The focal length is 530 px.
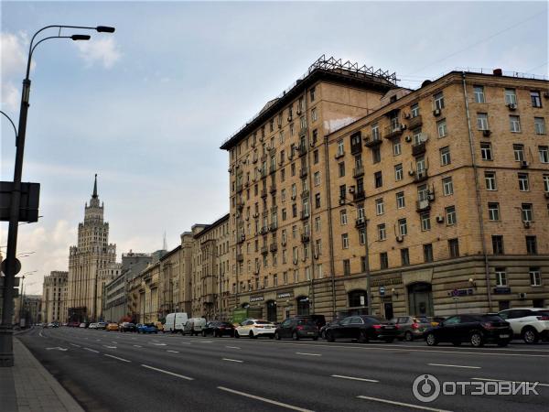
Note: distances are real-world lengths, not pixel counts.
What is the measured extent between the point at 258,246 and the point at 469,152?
33.8 m

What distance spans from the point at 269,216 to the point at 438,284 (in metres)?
28.8

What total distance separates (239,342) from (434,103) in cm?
2475

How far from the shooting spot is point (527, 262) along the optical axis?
38.4m

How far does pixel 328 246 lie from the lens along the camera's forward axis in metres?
52.6

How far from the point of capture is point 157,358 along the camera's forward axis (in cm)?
2023

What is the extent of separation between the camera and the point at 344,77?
186 ft

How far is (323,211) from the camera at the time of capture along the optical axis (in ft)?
177

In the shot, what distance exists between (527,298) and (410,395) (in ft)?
107

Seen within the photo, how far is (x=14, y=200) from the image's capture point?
1553cm

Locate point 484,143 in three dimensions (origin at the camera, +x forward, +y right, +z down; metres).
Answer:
(40.34, 16.07, -4.80)

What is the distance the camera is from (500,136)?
134 feet

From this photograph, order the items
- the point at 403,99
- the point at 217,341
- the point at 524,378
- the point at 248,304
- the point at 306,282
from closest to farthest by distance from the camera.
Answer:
the point at 524,378 < the point at 217,341 < the point at 403,99 < the point at 306,282 < the point at 248,304

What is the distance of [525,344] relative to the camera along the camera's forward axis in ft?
77.7

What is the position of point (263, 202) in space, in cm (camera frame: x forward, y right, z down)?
(6719, -146, -41)

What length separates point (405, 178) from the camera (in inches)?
1748

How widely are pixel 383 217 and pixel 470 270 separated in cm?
1063

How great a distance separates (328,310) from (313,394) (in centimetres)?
4217

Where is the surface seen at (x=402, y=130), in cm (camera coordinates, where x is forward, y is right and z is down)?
(4519, 1094, -647)

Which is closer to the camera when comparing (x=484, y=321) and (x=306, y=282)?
(x=484, y=321)

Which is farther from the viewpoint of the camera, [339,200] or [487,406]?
[339,200]

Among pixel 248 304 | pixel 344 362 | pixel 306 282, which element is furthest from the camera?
pixel 248 304

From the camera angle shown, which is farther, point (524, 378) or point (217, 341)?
point (217, 341)
